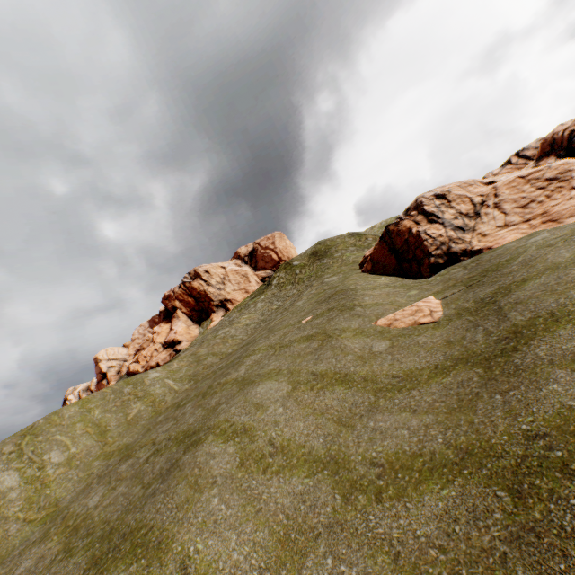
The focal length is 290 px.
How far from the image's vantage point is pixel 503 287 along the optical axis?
9898 millimetres

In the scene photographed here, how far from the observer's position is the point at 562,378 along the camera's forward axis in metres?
5.11

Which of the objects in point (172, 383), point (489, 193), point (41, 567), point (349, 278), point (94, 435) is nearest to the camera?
point (41, 567)

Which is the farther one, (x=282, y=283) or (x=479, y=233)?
(x=282, y=283)

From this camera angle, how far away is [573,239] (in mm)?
10172

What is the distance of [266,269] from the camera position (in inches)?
2085

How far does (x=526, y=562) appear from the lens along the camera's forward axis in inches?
134

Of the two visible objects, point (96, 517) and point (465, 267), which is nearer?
point (96, 517)

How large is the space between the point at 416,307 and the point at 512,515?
9618 millimetres

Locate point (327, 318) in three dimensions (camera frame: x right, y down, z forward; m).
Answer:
(2.29, 1.78, 16.50)

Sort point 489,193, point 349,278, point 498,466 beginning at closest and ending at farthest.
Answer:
point 498,466
point 489,193
point 349,278

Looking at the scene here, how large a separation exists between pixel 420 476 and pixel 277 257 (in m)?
48.3

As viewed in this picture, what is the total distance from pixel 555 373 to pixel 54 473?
2033 cm

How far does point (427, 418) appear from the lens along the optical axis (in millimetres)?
6695

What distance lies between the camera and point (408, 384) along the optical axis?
27.5 feet

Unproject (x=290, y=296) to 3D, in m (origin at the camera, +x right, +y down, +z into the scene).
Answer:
(0.39, 1.05, 35.22)

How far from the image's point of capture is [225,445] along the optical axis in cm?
877

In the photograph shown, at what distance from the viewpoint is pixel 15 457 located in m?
15.0

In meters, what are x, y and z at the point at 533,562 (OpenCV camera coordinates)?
(2.87, 3.21, 3.36)

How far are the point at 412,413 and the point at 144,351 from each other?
45.6 meters

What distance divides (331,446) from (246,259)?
4904 centimetres

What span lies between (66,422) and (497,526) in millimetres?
22047

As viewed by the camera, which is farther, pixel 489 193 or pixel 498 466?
pixel 489 193
